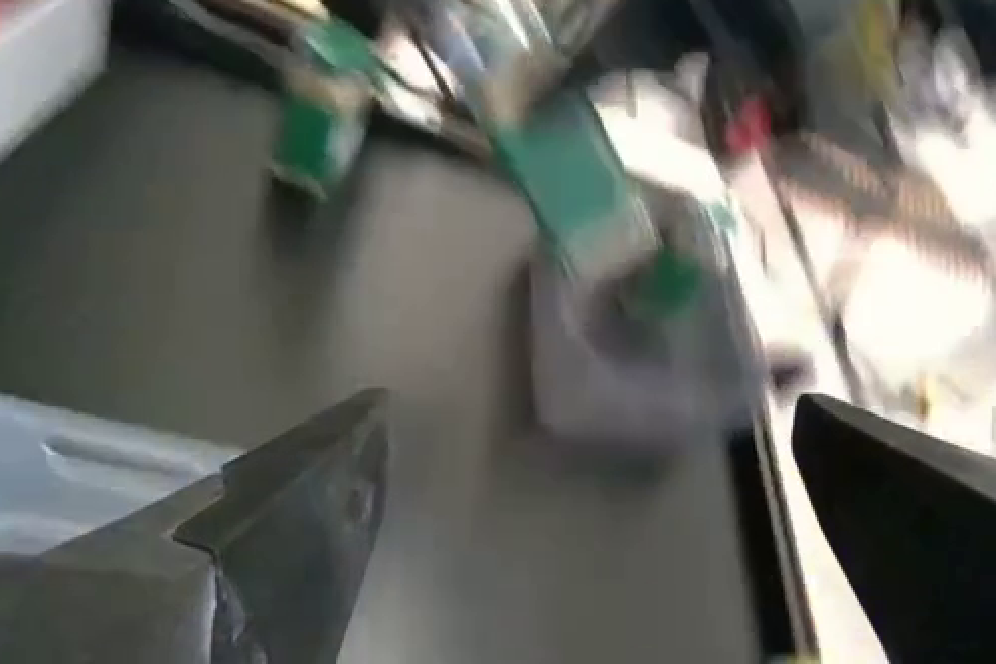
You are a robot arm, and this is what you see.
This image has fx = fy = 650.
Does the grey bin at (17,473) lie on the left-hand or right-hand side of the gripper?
left
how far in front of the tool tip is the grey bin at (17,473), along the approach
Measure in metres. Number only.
0.107
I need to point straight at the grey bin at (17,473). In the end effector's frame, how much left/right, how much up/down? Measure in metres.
0.205 left; 0.087 down
